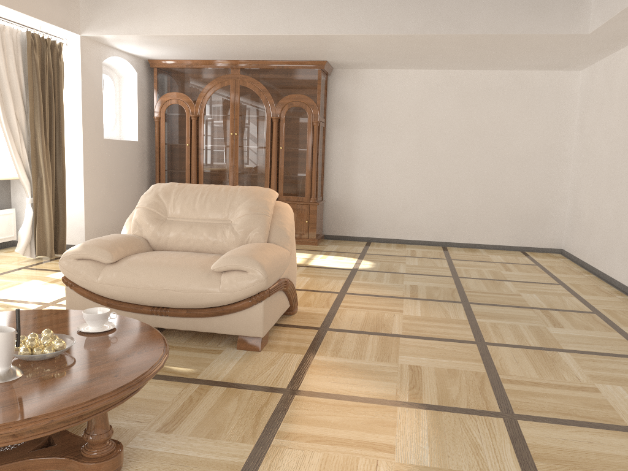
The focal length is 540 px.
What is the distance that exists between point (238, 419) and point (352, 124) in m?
5.55

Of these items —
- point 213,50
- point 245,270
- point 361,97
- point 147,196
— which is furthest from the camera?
point 361,97

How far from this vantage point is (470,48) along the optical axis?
18.6 ft

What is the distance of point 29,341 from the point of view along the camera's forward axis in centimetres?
186

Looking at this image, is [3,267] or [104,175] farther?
[104,175]

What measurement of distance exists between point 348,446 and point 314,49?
4.83 meters

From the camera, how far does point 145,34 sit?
220 inches

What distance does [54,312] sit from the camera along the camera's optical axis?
2.41 m

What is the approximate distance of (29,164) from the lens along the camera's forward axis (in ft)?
17.4

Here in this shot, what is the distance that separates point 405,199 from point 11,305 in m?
4.93

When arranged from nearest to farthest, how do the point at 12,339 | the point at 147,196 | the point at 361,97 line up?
the point at 12,339 < the point at 147,196 < the point at 361,97

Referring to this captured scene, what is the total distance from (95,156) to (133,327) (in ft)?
14.5

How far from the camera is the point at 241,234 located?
3580 millimetres

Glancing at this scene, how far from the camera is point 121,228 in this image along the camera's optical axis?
22.2 feet

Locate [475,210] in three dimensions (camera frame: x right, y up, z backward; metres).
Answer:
(2.13, 0.33, -7.18)

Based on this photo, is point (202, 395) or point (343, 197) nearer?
point (202, 395)

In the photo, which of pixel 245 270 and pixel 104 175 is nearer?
pixel 245 270

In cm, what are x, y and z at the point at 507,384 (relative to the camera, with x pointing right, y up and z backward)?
(99, -76, -279)

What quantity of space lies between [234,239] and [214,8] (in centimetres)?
299

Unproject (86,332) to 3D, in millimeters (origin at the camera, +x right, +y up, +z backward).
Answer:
(-903, -386, -2162)

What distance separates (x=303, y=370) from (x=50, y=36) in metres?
4.51

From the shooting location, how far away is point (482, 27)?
502 centimetres

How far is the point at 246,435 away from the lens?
7.16 feet
